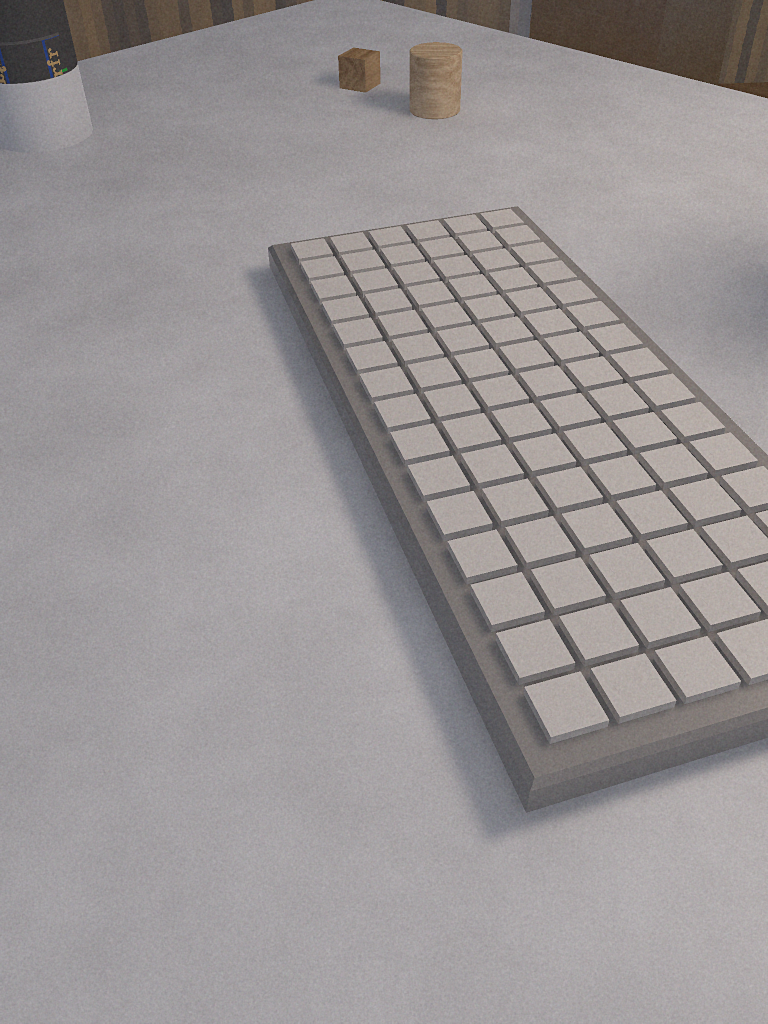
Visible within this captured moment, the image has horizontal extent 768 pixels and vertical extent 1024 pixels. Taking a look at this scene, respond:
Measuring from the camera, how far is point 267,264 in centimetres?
44.4

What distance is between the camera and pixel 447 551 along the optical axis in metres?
0.276

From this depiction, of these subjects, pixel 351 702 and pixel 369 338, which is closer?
pixel 351 702

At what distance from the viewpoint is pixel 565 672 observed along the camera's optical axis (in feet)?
0.794

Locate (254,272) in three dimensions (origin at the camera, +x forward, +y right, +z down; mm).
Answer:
(438, -63, -116)

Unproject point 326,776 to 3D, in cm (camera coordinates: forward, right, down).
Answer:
(23.6, -1.5, 6.9)

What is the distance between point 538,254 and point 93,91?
39.9cm

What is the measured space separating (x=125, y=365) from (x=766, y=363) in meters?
0.266

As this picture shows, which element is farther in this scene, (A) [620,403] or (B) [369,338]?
(B) [369,338]

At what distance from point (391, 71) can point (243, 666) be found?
0.540 m

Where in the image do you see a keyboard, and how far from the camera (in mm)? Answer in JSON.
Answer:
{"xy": [548, 494], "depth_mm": 290}

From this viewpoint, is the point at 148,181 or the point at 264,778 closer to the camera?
the point at 264,778

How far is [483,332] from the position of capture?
367 mm

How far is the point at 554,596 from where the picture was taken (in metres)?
0.258

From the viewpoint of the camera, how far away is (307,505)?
1.029 feet

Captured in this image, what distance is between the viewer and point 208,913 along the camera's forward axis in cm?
21.0

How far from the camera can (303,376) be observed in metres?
0.372

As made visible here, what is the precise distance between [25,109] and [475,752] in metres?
0.487
